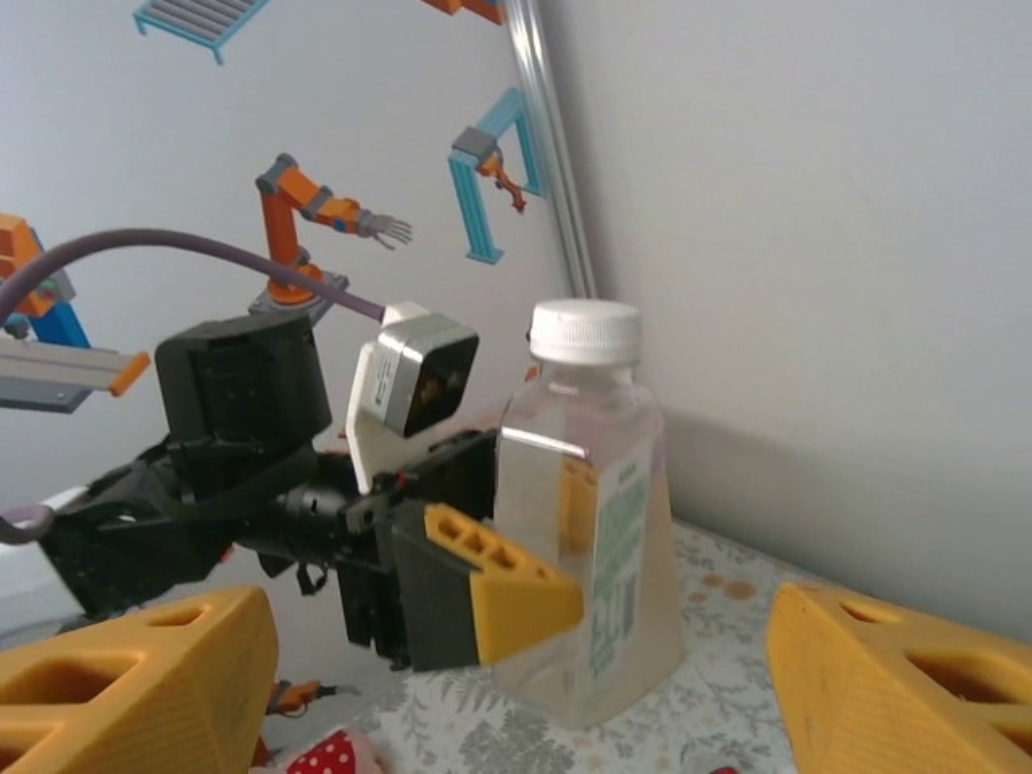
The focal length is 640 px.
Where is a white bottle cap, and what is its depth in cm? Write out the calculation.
Pixel: (574, 331)
Edge pixels: (531, 329), (641, 335)
Apparent span = sqrt((641 - 531)^2 + (335 - 329)^2) = 110 px
Actual span: about 3.8 cm
Distance from the camera = focal length * actual span / apparent span = 640 * 3.8 / 110 = 22.1 cm
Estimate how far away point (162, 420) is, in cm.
69.9
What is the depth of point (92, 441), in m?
0.664
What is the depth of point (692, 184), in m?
0.816
